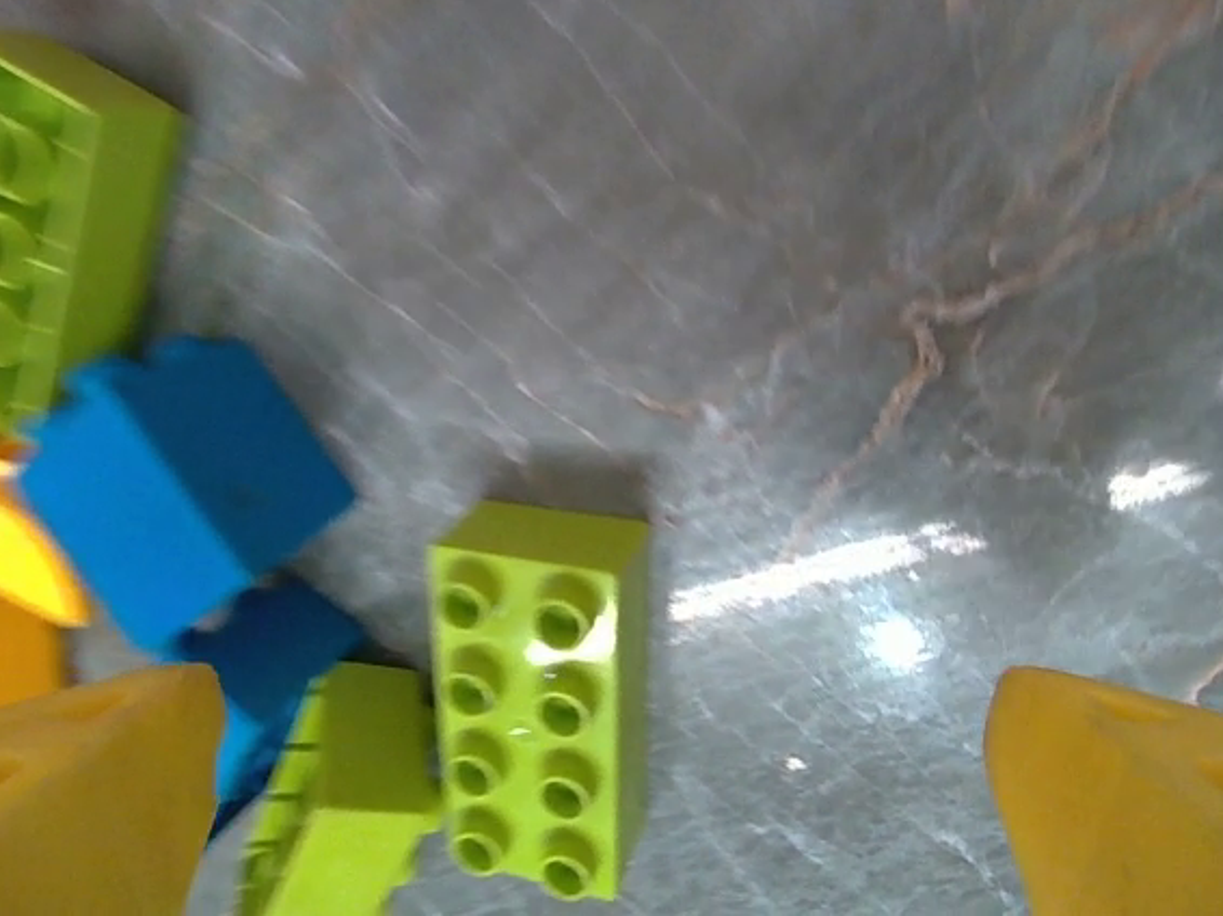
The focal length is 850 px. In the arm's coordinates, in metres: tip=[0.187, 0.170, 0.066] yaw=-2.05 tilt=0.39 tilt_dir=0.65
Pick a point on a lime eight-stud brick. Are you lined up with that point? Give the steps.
Lime eight-stud brick: at (539, 722)
Going straight down, the gripper lands at: (715, 524)
Offset right in the picture ≈ -0.022 m
Offset up in the picture ≈ -0.029 m
Picture right, in the arm's axes = (cos(yaw), sin(yaw)) = (cos(-2.05), sin(-2.05)) = (-0.461, -0.887)
Picture up, in the arm's axes = (-sin(yaw), cos(yaw)) = (0.887, -0.461)
Move = offset right * picture right + offset up * picture up = -0.022 * (-0.461, -0.887) + (-0.029) * (0.887, -0.461) = (-0.016, 0.033) m
Target = tip + move = (0.187, 0.170) + (-0.016, 0.033) = (0.171, 0.203) m
Distance to move = sqrt((-0.016)^2 + 0.033^2) = 0.037 m
Lined up (within 0.02 m)? 0.037 >= 0.02, so no
